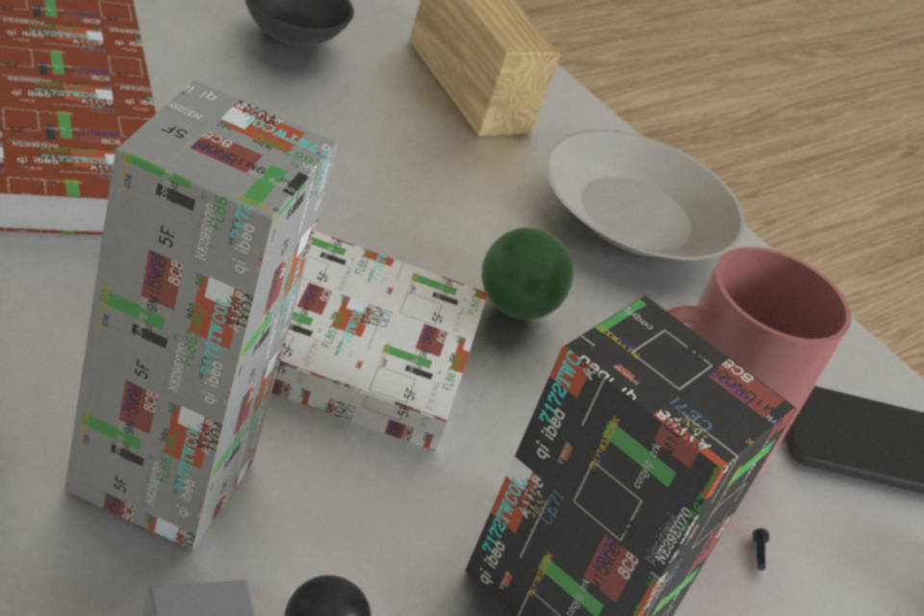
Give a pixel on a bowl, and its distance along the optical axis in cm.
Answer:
(301,19), 108.0 cm

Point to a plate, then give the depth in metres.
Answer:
[644,194], 1.026 metres

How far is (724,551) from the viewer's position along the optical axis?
0.780 meters

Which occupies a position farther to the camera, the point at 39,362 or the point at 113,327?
the point at 39,362

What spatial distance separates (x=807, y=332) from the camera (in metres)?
0.823

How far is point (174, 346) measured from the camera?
0.609m

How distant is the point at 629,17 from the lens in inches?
115.84

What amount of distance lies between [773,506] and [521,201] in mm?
286

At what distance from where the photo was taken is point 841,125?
283.9 cm

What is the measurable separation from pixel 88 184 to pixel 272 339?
232mm

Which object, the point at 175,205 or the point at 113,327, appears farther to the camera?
the point at 113,327

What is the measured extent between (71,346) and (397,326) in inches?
7.04

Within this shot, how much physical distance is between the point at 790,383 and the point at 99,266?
1.248ft

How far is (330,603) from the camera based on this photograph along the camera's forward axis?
630 mm

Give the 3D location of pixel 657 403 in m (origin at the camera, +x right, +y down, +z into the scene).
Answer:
(0.084, 0.041, 0.608)

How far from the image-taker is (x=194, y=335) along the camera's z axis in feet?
1.974

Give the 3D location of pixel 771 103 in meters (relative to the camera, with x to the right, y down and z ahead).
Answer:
(0.615, -0.407, 2.827)

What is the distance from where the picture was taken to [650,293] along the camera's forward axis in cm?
94.4

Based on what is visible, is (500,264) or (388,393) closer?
(388,393)
